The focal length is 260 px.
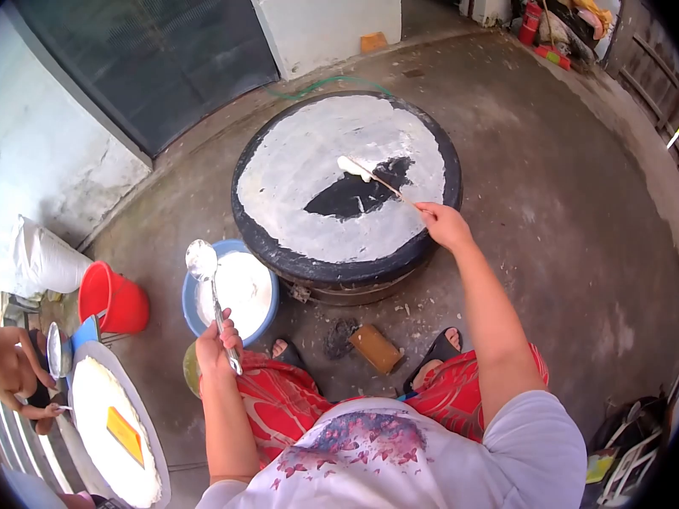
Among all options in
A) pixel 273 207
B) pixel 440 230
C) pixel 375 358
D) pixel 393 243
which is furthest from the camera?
pixel 375 358

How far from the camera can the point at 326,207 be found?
576mm

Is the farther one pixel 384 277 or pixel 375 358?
pixel 375 358

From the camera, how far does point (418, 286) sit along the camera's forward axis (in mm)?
794

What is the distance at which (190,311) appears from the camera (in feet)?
2.405

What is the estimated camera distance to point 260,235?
58.6cm

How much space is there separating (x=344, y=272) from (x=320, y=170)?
259 millimetres

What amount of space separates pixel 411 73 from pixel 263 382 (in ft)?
4.793

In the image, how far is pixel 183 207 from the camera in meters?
1.017

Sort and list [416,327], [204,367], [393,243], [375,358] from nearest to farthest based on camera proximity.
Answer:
[204,367] < [393,243] < [375,358] < [416,327]

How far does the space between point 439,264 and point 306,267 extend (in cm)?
48.2

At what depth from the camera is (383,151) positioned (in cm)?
60.4

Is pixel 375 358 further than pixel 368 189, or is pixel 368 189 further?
pixel 375 358

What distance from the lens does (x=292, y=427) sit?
0.392 m

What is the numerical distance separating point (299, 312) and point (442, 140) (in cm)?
66.1

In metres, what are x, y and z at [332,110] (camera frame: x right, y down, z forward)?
(-0.017, -0.419, 0.678)

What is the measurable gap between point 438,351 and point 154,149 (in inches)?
61.02

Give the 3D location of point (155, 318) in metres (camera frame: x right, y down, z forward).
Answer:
(-0.760, 0.280, 0.868)

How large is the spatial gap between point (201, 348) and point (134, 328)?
2.514ft

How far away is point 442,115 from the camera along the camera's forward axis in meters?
1.010

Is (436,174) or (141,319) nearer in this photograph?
(436,174)

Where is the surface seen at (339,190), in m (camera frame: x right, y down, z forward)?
(0.001, -0.146, 0.585)

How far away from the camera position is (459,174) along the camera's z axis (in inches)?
22.40
